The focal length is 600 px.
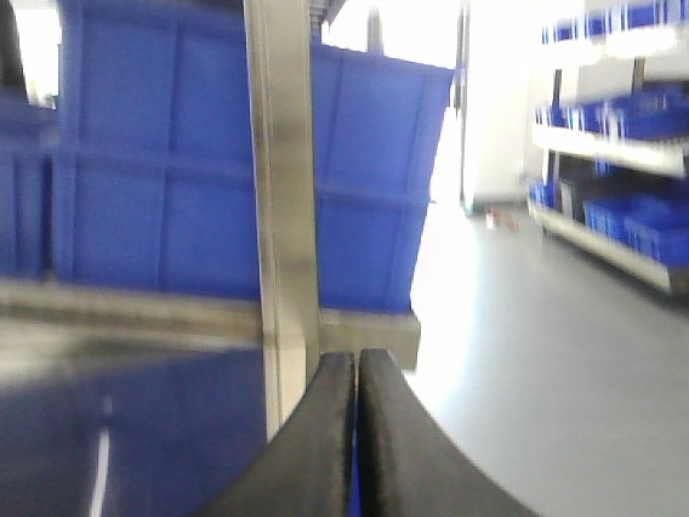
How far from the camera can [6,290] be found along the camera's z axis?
2.230 feet

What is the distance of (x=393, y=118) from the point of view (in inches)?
28.40

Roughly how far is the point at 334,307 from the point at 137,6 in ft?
1.301

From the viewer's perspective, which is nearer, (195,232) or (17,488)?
(17,488)

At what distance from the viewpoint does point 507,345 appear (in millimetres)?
2815

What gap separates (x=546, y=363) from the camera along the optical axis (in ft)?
8.643

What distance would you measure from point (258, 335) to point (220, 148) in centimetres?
22.5

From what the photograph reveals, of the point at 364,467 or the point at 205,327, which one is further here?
the point at 205,327

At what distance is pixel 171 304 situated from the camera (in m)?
0.700

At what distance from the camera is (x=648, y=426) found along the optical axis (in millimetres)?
2143

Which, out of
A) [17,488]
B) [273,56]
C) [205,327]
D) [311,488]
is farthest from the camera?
[205,327]

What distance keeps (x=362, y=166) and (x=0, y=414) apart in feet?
1.482

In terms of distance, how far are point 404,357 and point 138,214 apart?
0.356 meters

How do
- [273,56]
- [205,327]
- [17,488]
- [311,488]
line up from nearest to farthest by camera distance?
[311,488], [17,488], [273,56], [205,327]

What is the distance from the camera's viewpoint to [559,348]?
2764 mm

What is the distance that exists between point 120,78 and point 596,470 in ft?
6.018

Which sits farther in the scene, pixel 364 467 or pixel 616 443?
pixel 616 443

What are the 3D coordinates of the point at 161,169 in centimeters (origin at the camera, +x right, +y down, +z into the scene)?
(-21.2, -10.4, 69.9)

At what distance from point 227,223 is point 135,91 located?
18.2 centimetres

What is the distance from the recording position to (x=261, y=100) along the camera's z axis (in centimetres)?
61.1

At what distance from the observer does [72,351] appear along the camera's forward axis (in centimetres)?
65.4

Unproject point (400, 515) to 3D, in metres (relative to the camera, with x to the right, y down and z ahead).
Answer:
(0.006, 0.028, 0.066)

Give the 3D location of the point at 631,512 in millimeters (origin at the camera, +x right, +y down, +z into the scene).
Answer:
(811, 720, 1714)
